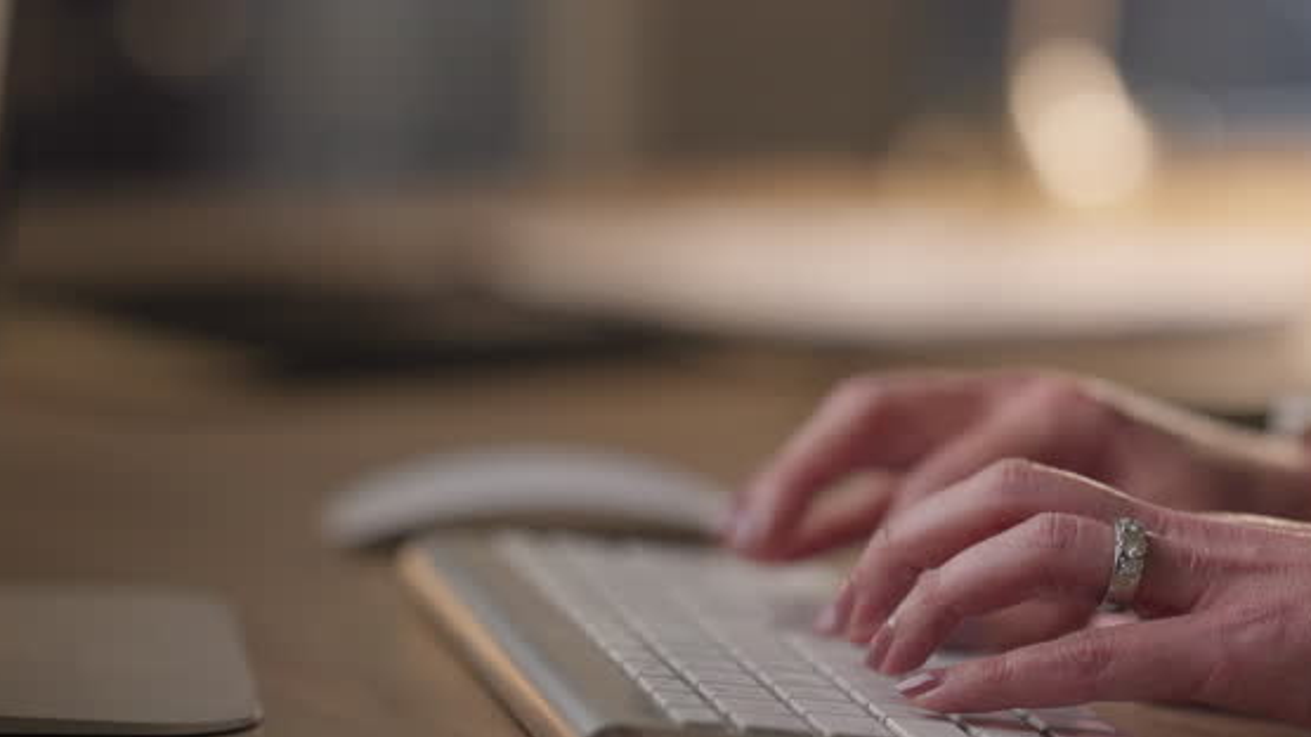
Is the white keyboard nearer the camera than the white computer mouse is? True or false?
True
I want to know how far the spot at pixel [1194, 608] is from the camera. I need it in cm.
77.9
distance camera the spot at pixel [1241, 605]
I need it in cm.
77.2
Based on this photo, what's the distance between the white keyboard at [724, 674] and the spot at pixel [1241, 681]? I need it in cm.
11.1
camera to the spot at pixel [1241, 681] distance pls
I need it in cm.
77.0
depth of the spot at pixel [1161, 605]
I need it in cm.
78.3
